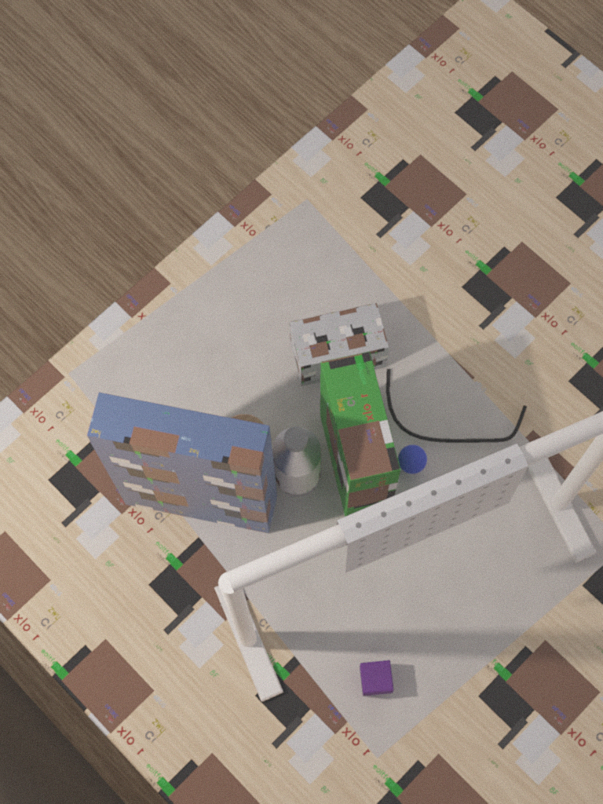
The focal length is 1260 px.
The camera sees the spot at pixel (262, 513) at a depth of 1.60 m.
Relative to the camera, the bottle @ (297, 461) sits at a depth of 1.59 m.
The estimated depth of the ball @ (412, 458) from the camera is 1.69 m.
Of the pair the spot at pixel (349, 561) and the cube @ (376, 677), the one farther out is the cube @ (376, 677).
Measured from the camera, the spot at pixel (582, 393) is 1.76 m away.
The spot at pixel (541, 124) lies at roughly 1.90 m from the camera.
